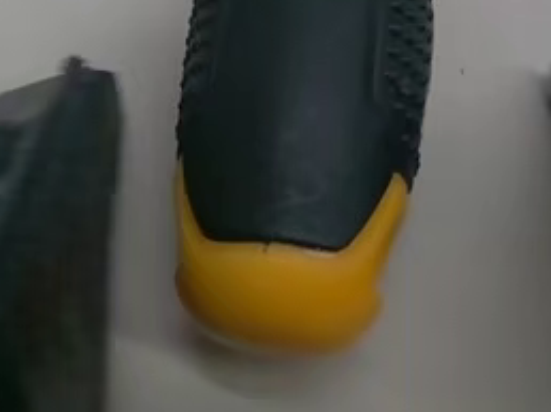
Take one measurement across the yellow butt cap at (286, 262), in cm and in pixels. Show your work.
Physical size ≈ 1.9 cm
Edges: (178, 259), (383, 265)
Size in pixels = √((383 - 178)² + (265 - 259)²) = 205 px
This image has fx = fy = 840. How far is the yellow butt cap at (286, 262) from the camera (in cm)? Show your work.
Distance from the camera = focal length · physical size / size in pixels = 840 · 1.9 / 205 = 7.8 cm
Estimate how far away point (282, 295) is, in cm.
7.3
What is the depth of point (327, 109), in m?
0.076
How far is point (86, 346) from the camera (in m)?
0.080
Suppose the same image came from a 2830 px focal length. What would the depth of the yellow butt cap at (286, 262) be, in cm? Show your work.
Distance from the camera = focal length · physical size / size in pixels = 2830 · 1.9 / 205 = 26.2 cm
